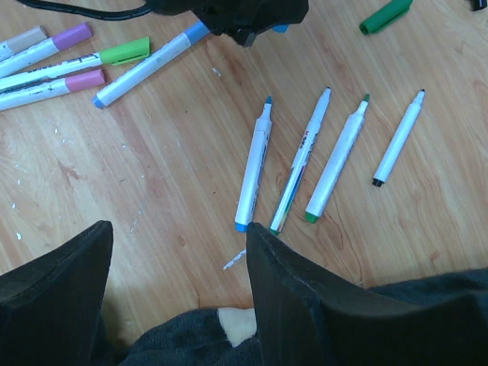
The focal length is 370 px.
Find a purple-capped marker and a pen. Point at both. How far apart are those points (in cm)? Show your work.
Purple-capped marker: pixel (58, 43), depth ≈ 29.3 cm
Pen: pixel (353, 124), depth ≈ 28.9 cm
Offset across the image ≈ 24.6 cm
Depth offset = 29.3 - 28.9 = 0.4 cm
Distance = √(offset across the image² + depth offset²) = √(24.6² + 0.4²) = 24.6 cm
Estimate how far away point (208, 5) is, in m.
0.196
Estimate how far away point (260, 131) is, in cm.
29.0
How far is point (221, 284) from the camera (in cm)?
30.9
